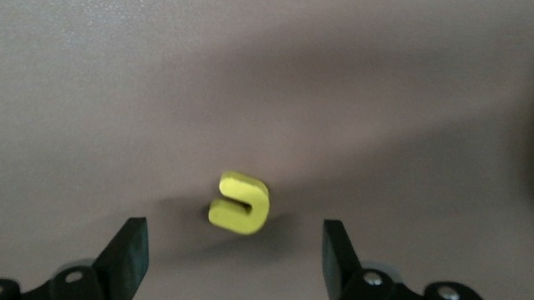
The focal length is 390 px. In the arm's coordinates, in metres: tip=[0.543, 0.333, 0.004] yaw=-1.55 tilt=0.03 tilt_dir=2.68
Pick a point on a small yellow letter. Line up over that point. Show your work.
Small yellow letter: pixel (244, 216)
Going straight down, the gripper lands at: (238, 229)
Error right in the picture ≈ 0.003 m
Error up in the picture ≈ 0.007 m
Picture right, in the arm's axes = (cos(yaw), sin(yaw)) = (cos(-1.55), sin(-1.55)) = (0.021, -1.000)
Picture up, in the arm's axes = (-sin(yaw), cos(yaw)) = (1.000, 0.021)
Move = error right × picture right + error up × picture up = 0.003 × (0.021, -1.000) + 0.007 × (1.000, 0.021) = (0.007, -0.003) m
Goal = tip + move = (0.543, 0.333) + (0.007, -0.003) = (0.550, 0.330) m
Distance to move = √(0.007² + (-0.003)²) = 0.008 m
Already lined up (within 0.02 m)? 0.008 < 0.02, so yes
